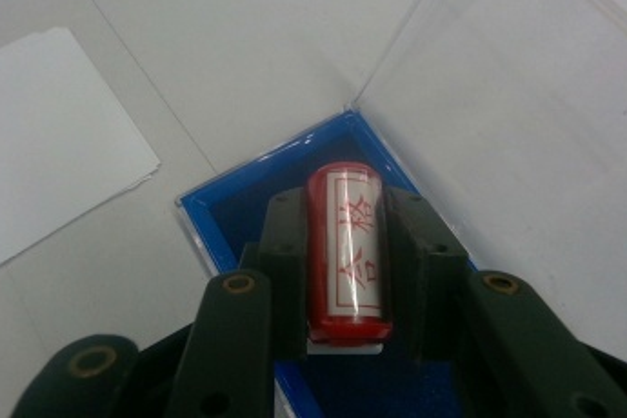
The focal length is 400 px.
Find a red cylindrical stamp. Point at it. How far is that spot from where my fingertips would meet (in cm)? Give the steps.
Where the fingertips would meet: at (341, 222), depth: about 11.2 cm
Red cylindrical stamp: at (349, 317), depth: about 8.0 cm
Ahead = object depth - fingertip depth = 8.0 - 11.2 = -3.2 cm
Right of the fingertips: about -0.1 cm
Down from the fingertips: about 1.7 cm
Distance = sqrt(ahead^2 + right^2 + down^2) = sqrt((-3.2)^2 + (-0.1)^2 + 1.7^2) = 3.6 cm
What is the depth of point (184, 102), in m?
0.19
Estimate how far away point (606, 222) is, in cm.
17.1
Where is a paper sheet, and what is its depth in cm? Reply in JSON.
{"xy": [39, 149], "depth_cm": 17.7}
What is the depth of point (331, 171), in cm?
9.5
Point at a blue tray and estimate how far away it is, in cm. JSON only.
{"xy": [378, 386], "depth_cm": 13.3}
